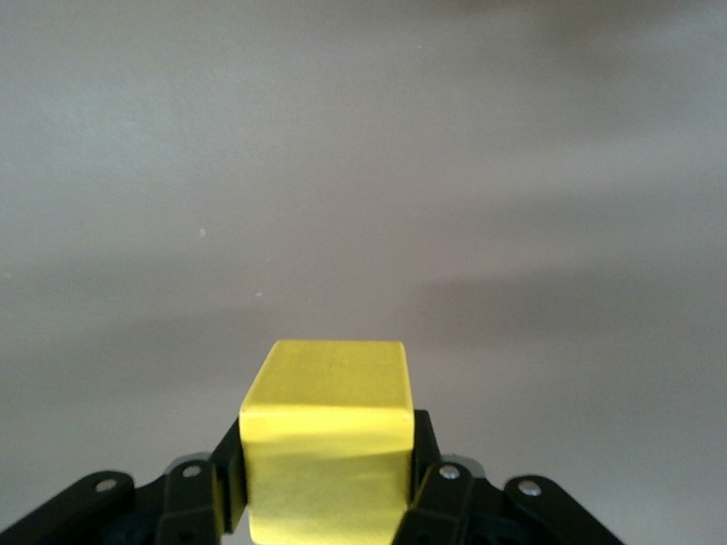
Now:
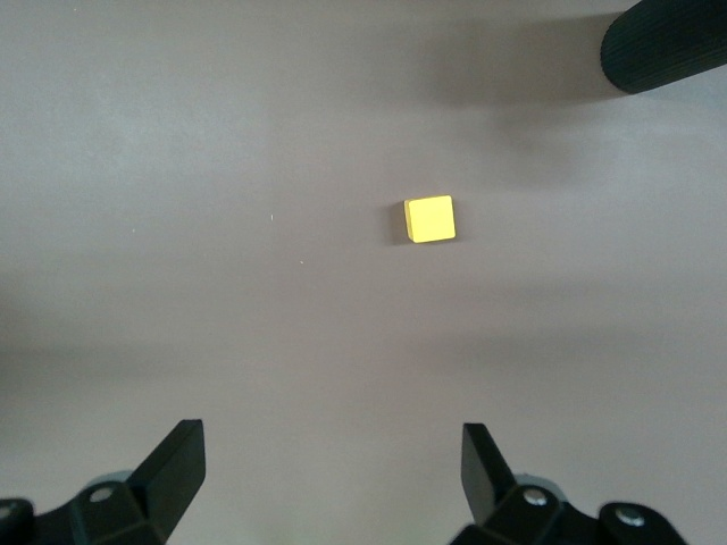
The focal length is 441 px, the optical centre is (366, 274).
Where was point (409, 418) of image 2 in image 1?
hidden
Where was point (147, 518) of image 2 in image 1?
on the gripper
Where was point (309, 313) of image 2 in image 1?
hidden
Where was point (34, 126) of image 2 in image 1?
out of view
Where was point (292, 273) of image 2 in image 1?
[246, 311]
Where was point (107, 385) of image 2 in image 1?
[22, 483]
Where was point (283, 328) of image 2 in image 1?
[246, 390]
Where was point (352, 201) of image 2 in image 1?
[321, 194]
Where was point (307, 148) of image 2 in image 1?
[237, 117]
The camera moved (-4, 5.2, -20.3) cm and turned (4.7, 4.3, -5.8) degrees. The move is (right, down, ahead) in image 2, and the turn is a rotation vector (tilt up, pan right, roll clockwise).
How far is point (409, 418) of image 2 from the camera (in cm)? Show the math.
In image 1: hidden, so can't triangulate
Depth ≈ 61.0 cm
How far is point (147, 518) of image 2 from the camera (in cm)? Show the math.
In image 1: it moves with the camera, so can't triangulate
Depth ≈ 11.5 cm
